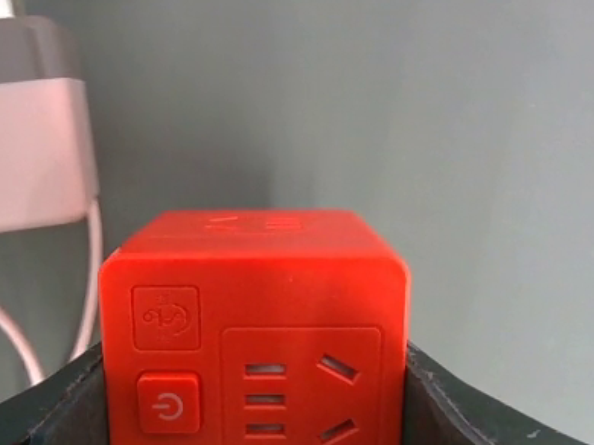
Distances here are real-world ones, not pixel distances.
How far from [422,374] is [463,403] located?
1.5 centimetres

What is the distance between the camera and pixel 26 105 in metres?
0.125

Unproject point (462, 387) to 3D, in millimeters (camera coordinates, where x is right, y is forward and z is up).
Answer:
(30, 107, -30)

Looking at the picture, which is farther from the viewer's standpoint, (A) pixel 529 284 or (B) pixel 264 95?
(A) pixel 529 284

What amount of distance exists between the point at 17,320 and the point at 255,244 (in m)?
0.092

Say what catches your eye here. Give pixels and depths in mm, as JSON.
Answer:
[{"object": "red socket cube", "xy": [252, 371], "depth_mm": 110}, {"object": "grey charger", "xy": [17, 127], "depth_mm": 125}]

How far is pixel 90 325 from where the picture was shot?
6.82 inches

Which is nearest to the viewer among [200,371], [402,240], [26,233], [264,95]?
[200,371]

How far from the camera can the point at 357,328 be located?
0.110 metres

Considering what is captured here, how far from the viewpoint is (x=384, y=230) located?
210 mm

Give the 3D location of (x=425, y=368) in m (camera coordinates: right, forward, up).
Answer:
(0.025, 0.118, -0.029)

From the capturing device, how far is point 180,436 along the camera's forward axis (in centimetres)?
11.0

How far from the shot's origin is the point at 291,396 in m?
0.111

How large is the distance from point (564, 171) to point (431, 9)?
0.082 metres

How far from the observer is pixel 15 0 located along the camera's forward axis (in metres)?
0.149

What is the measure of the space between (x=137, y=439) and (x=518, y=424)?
0.068 metres

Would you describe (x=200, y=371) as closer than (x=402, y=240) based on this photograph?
Yes

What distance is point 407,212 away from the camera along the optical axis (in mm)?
213
